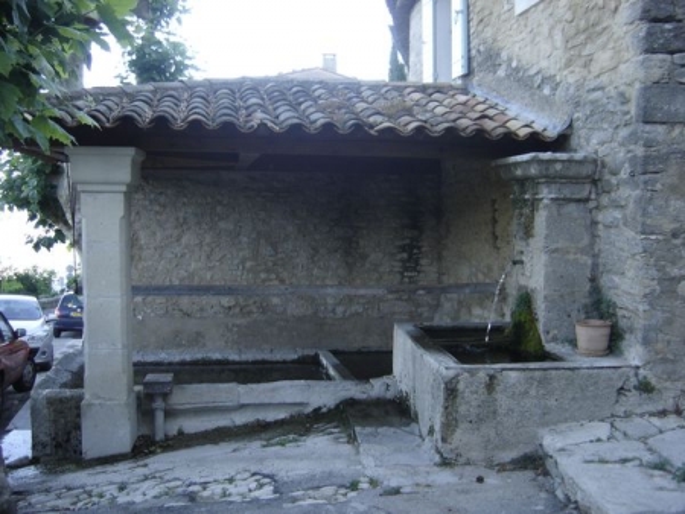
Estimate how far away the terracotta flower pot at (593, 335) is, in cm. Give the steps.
Edges: (593, 319), (593, 356)
Actual size ≈ 25.2 cm
Size in pixels = 356 − 319 = 37 px
Focal length ≈ 690 px
Distance = focal length × actual size / size in pixels = 690 × 25.2 / 37 = 469.9 cm
